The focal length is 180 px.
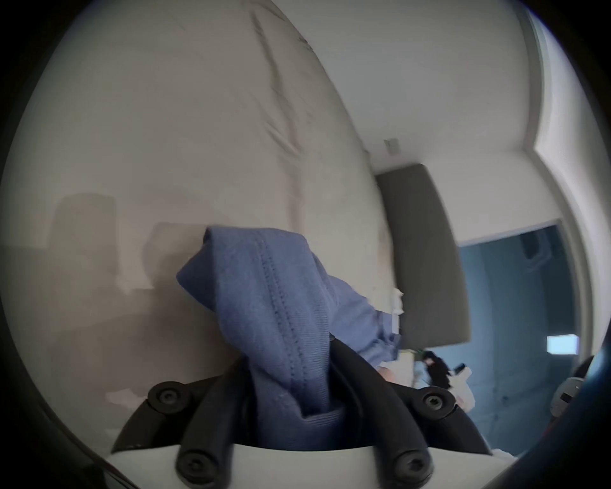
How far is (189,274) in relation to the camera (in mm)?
86

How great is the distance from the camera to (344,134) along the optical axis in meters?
0.653

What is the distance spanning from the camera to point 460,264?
899 mm

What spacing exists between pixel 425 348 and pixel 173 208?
49.67 inches

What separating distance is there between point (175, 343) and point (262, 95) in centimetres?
29.1

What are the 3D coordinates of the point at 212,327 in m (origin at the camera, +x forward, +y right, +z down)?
(0.104, -0.063, 0.056)

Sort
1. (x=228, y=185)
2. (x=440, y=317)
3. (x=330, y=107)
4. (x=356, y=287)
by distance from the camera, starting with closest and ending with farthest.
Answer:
1. (x=228, y=185)
2. (x=356, y=287)
3. (x=330, y=107)
4. (x=440, y=317)

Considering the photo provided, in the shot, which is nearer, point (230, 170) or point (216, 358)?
point (216, 358)

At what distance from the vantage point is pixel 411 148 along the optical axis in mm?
1259

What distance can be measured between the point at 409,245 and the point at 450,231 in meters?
0.334

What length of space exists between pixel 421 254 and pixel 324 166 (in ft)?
3.575

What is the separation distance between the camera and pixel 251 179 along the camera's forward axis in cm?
16.0

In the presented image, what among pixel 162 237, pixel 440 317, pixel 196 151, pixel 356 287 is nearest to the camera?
pixel 162 237

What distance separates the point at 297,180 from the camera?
0.234 metres

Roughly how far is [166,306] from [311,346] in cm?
8.4

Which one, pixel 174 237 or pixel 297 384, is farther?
pixel 174 237

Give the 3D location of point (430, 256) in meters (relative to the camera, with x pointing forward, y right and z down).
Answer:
(1.043, 0.845, 0.077)

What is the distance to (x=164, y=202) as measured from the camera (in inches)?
3.46

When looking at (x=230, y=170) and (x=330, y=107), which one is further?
(x=330, y=107)

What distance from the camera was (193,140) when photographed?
0.107 m

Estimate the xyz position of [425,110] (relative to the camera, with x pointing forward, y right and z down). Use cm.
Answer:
(91.2, 90.5, -101.5)

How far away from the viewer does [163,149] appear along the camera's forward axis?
0.086m

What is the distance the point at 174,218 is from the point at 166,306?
53 mm
